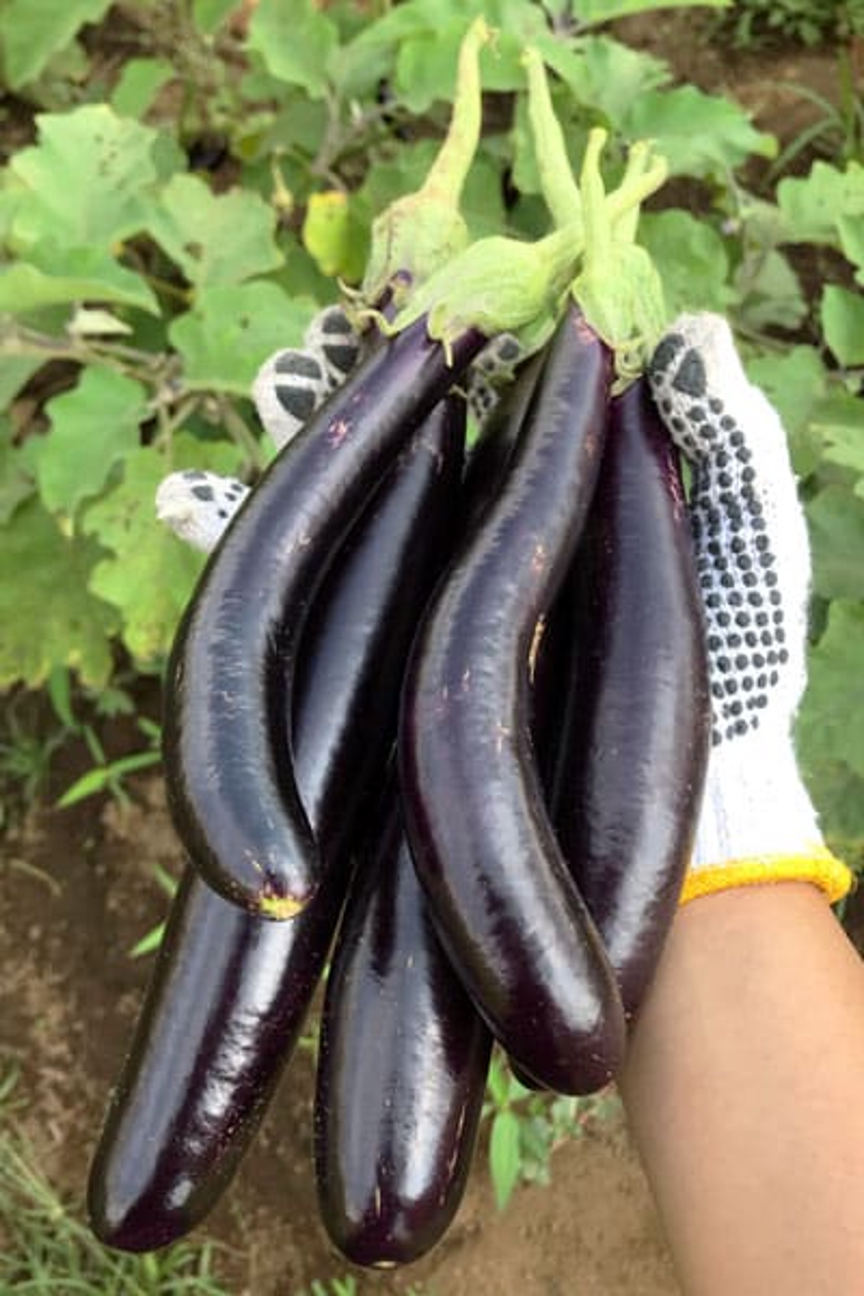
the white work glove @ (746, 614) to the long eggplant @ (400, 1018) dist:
211 millimetres
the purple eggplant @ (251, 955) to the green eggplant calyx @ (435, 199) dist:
255 millimetres
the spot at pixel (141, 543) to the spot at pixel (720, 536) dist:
272 millimetres
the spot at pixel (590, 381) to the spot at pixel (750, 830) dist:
161 millimetres
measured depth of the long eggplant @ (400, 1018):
567 millimetres
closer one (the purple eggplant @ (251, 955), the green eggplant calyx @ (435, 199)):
the purple eggplant
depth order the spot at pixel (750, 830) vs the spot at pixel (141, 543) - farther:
the spot at pixel (141, 543)
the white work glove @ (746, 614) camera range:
705 millimetres
